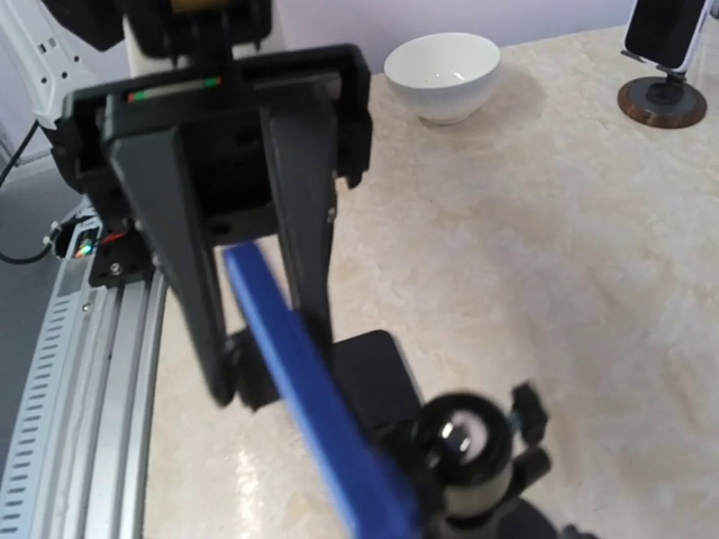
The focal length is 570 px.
(1) closer one? the surface at <85, 417> / the surface at <296, 199>
Reply in plain English.
Solution: Between the surface at <85, 417> and the surface at <296, 199>, the one that comes first in depth is the surface at <296, 199>.
(2) What's the depth to the surface at <100, 118>, in mm? No need to be exact. Reply in plain English.
Solution: The depth of the surface at <100, 118> is 171 mm.
(3) The surface at <709, 191> from the surface at <296, 199>, distance, in mm? No need to be exact. Reply in plain English.
Solution: A string stretched from the surface at <709, 191> to the surface at <296, 199> would measure 448 mm.
